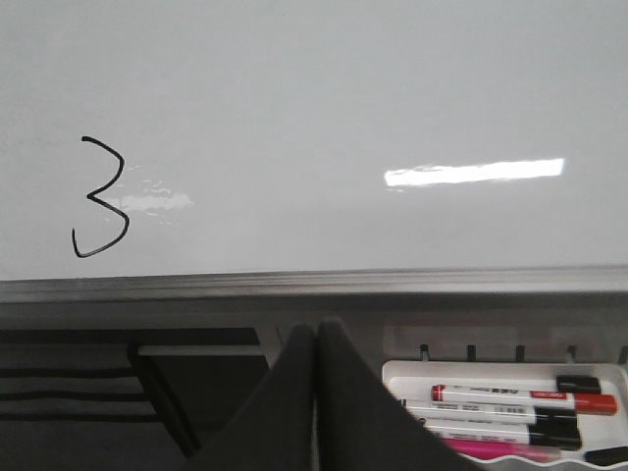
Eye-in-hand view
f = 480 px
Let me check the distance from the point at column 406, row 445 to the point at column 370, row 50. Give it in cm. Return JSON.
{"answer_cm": 30.5}
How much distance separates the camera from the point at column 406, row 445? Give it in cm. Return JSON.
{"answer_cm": 6.6}
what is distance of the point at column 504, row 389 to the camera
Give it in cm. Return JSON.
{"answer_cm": 41.9}
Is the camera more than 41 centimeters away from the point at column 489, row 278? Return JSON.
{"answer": false}
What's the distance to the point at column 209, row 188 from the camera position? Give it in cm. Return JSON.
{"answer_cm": 36.8}
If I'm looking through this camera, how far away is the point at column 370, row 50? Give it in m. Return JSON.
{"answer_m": 0.331}
